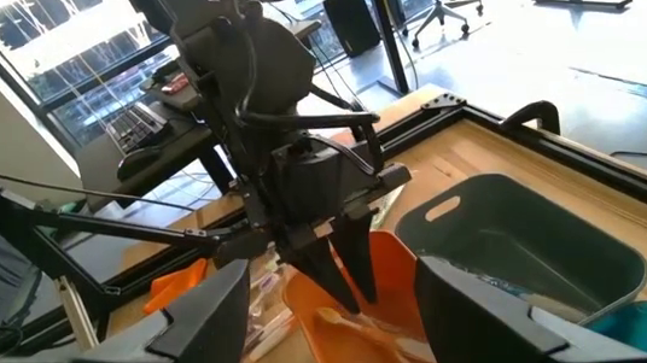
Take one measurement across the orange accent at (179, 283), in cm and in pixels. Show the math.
Real size ≈ 10.2 cm
Edge pixels: (150, 298), (207, 270)
Size in pixels = √((207 − 150)² + (298 − 270)²) = 64 px
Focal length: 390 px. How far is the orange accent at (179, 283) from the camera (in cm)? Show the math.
Depth = focal length × real size ÷ size in pixels = 390 × 10.2 ÷ 64 = 62.2 cm
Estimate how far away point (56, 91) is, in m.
3.214
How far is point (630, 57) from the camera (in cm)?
201.6
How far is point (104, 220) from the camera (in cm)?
62.0
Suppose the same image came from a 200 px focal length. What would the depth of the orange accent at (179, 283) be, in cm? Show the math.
Depth = focal length × real size ÷ size in pixels = 200 × 10.2 ÷ 64 = 31.9 cm
